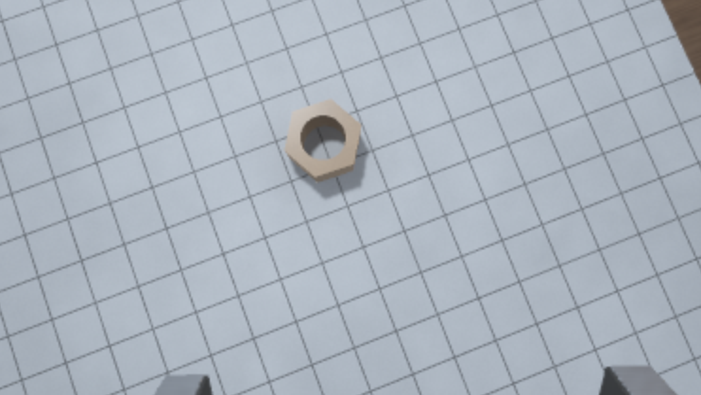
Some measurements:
Estimate, in the real 3D scene, the distance from the point at column 273, row 140 to the nut located at column 312, row 121. Around 1.9 centimetres
Can you tell how far the nut located at column 312, row 121 is from the camera? Around 16.3 centimetres
Please report the distance between the lens and the point at column 273, row 140. Around 17.2 centimetres
The point at column 681, row 377 — depth? Around 16.1 centimetres
